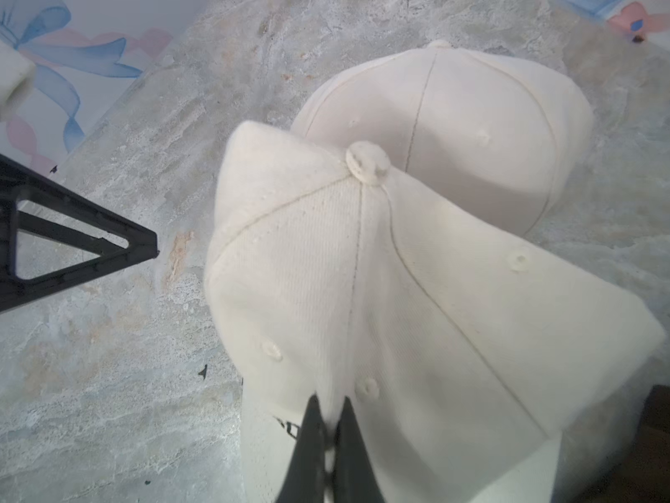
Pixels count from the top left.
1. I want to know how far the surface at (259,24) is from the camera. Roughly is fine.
0.32 meters
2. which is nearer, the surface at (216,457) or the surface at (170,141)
The surface at (216,457)
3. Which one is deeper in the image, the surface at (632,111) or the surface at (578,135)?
The surface at (632,111)
